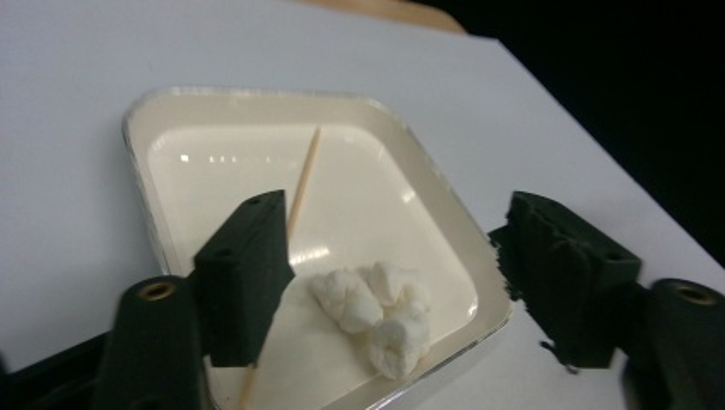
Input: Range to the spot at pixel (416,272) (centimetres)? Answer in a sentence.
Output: The z-distance from the camera to the spot at pixel (416,272) is 17.5 cm.
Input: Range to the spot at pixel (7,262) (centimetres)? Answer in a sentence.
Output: The z-distance from the camera to the spot at pixel (7,262) is 11.4 cm.
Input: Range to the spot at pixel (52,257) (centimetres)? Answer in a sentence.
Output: The z-distance from the camera to the spot at pixel (52,257) is 12.0 cm.
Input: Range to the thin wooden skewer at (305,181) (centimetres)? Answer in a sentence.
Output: The z-distance from the camera to the thin wooden skewer at (305,181) is 18.8 cm.
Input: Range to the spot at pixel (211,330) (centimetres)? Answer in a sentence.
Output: The z-distance from the camera to the spot at pixel (211,330) is 7.0 cm.
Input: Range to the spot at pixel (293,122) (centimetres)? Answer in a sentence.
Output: The z-distance from the camera to the spot at pixel (293,122) is 20.6 cm.
